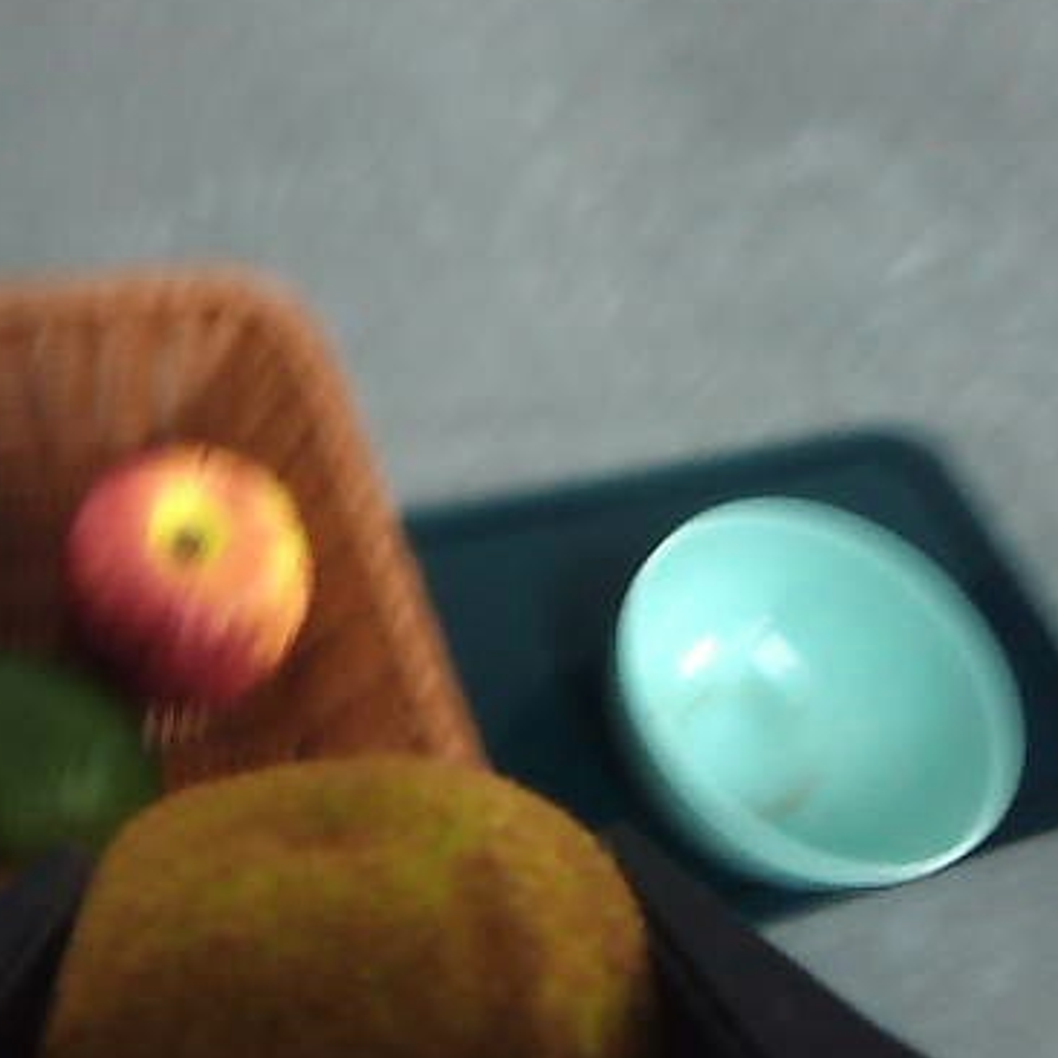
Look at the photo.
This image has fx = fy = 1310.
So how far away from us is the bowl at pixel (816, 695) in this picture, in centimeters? approximately 44.8cm
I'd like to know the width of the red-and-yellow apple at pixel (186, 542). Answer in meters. approximately 0.064m
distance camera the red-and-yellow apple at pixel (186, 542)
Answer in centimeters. approximately 34.5cm
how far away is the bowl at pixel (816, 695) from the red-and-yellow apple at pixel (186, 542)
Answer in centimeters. approximately 23.3cm
